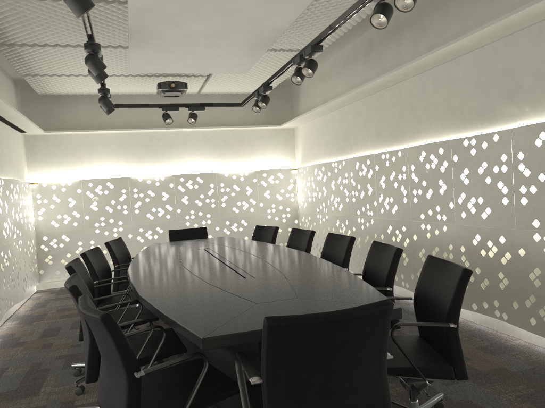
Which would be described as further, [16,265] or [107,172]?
[107,172]

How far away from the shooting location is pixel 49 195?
608 cm

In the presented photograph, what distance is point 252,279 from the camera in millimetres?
2460

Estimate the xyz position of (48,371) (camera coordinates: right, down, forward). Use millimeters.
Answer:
(-1501, 1122, 3165)

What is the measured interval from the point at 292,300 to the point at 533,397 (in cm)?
140

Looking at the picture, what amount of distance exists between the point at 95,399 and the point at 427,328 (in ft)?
6.11

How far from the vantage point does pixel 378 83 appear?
432 centimetres

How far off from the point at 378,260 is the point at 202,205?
417cm

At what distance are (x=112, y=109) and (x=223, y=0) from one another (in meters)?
2.05

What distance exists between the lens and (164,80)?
5.58 metres

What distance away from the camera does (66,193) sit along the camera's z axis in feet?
20.1

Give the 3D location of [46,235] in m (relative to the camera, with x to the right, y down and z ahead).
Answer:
(-2.90, 0.41, 6.06)

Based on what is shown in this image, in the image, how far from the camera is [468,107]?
11.5 feet

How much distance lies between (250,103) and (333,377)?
5.91 meters

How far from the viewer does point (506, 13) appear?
3091 millimetres

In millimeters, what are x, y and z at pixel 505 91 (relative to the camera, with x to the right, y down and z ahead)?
(1553, -754, 3148)

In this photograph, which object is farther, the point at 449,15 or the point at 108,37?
the point at 108,37

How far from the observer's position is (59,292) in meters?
5.92

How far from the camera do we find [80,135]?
631 centimetres

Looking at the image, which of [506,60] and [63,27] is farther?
[63,27]

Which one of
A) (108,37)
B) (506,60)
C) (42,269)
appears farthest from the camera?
(42,269)

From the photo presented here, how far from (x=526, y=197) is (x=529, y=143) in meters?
0.34

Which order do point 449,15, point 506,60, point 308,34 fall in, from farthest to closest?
point 308,34
point 449,15
point 506,60
